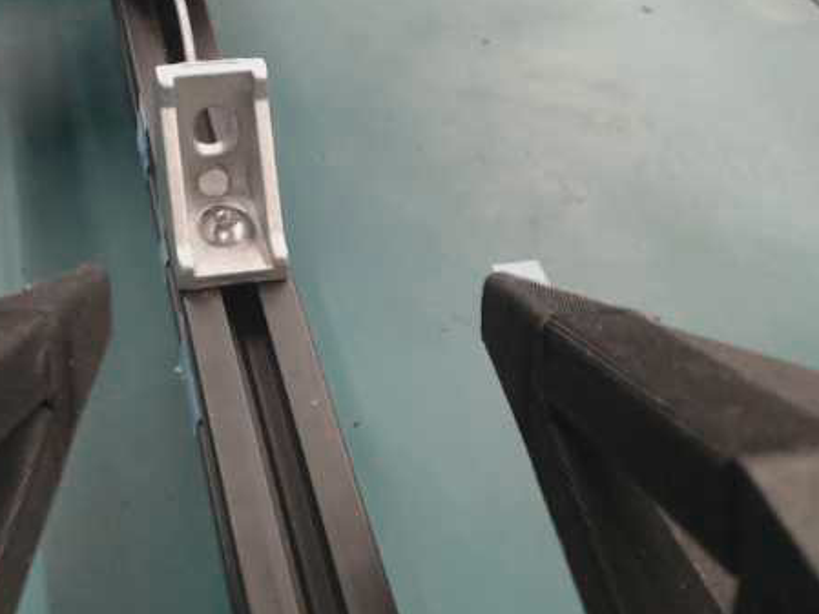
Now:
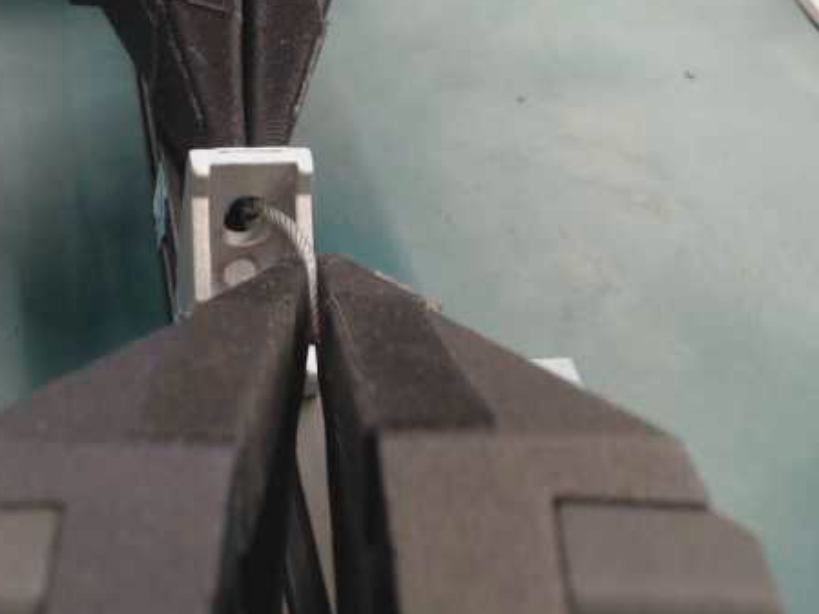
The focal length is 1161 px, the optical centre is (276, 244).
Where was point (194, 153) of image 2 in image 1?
[159, 70]
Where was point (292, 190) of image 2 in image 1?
[251, 96]
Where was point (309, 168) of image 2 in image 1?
[264, 75]
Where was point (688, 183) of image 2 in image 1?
[647, 103]
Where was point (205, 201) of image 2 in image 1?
[172, 111]
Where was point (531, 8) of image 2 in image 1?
out of view
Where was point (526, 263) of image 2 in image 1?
[494, 182]
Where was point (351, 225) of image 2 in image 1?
[329, 161]
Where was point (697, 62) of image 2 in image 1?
out of view
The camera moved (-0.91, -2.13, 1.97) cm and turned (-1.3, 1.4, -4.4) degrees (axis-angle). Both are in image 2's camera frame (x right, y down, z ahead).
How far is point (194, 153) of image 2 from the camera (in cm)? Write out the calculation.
In image 1: (159, 70)
Lens distortion: small
Without the rotation = (159, 70) rotated by (1.3, -1.4, 4.4) degrees = (145, 33)
Shift in y = 33 − 153 = -120 px
Pixels from centre = 33 − 244 = -211 px
Depth = (focal length × move down − pixels from centre × move ahead) / shift = (1161 × (-2.13) − (-211) × 1.97) / (-120) = (-2472.93 − (-415.67)) / (-120) = -2057.26 / (-120) = 17.1 cm
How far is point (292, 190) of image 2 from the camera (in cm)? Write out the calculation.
In image 1: (251, 96)
Lens distortion: small
Without the rotation = (251, 96) rotated by (1.3, -1.4, 4.4) degrees = (235, 66)
Shift in y = 66 − 190 = -124 px
Pixels from centre = 66 − 244 = -178 px
Depth = (focal length × move down − pixels from centre × move ahead) / shift = (1161 × (-2.13) − (-178) × 1.97) / (-124) = (-2472.93 − (-350.66)) / (-124) = -2122.27 / (-124) = 17.1 cm
